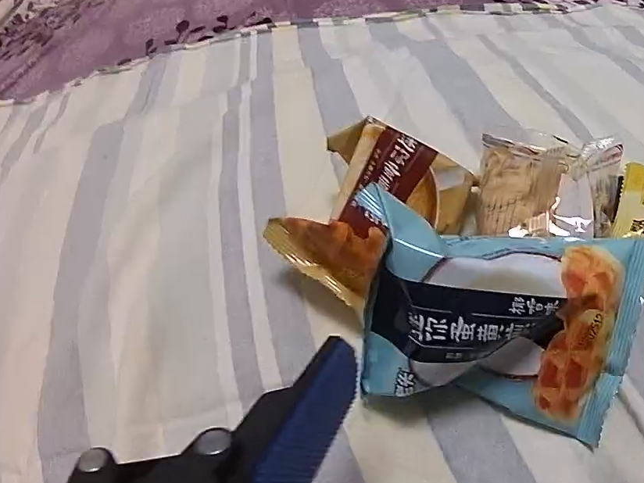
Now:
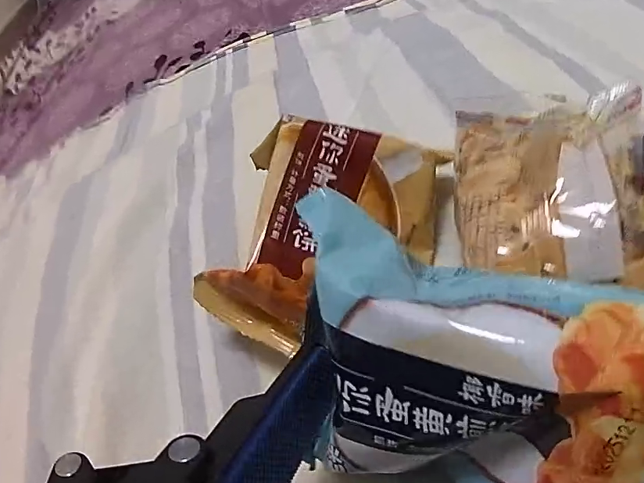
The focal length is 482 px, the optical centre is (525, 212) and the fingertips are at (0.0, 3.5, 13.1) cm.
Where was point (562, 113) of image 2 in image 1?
[563, 152]
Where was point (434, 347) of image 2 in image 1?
[495, 281]
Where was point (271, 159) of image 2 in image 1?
[355, 149]
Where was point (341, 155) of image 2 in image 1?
[407, 160]
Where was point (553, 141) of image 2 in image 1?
[555, 172]
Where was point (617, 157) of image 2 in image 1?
[598, 189]
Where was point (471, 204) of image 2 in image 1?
[493, 204]
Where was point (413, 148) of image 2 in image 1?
[459, 167]
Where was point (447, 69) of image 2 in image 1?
[466, 97]
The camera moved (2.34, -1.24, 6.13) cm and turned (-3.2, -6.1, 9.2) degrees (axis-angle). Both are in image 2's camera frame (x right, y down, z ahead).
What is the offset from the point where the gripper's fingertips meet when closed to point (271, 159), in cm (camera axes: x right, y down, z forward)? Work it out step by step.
Match in image 1: (355, 149)
Lens distortion: too large to triangulate
Depth by eye: about 14.0 cm
Right of the camera: about -8.2 cm
Down from the camera: about -1.7 cm
Offset = (right, down, depth) - fingertips = (-8.2, -1.7, 14.0) - (0.0, 3.5, 13.1) = (-8.2, -5.2, 0.9) cm
Between the fingers? no
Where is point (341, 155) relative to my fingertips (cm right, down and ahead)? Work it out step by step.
Match in image 1: (407, 160)
Lens distortion: small
Without the rotation = (407, 160) rotated by (3.2, 6.1, -9.2) degrees = (451, 149)
Parallax in x = 451 - 341 = 110 px
Pixels from centre = 451 - 525 = -74 px
Depth = (focal length * move right - pixels from centre * move ahead) / parallax = (482 * 2.34 - (-74) * 6.13) / 110 = (1127.88 - (-453.62)) / 110 = 1581.5 / 110 = 14.4 cm
Right of the camera: about -5.8 cm
Down from the camera: about -1.8 cm
Offset = (right, down, depth) - fingertips = (-5.8, -1.8, 14.4) - (0.0, 3.5, 13.1) = (-5.8, -5.3, 1.3) cm
Between the fingers? no
